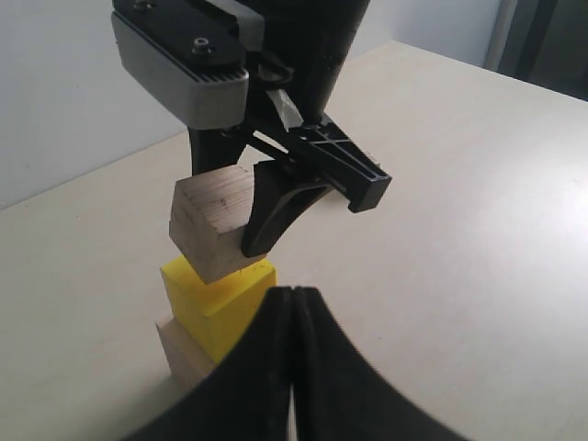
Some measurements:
depth from camera for the spot at pixel (531, 343)
Answer in centimetres. Tell me briefly.
=> The spot at pixel (531, 343) sits about 43.6cm away.
depth from camera for the spot at pixel (287, 357)
Answer in centimetres. Tell me briefly.
=> The spot at pixel (287, 357) sits about 8.9cm away.
depth from camera for the spot at pixel (193, 257)
Answer in centimetres. Tell me briefly.
=> The spot at pixel (193, 257) sits about 27.0cm away.
depth from camera for the spot at pixel (513, 209)
Answer in centimetres. Tell me briefly.
=> The spot at pixel (513, 209) sits about 58.4cm away.
depth from camera for the spot at pixel (58, 197)
Answer in centimetres. Tell me briefly.
=> The spot at pixel (58, 197) sits about 61.8cm away.
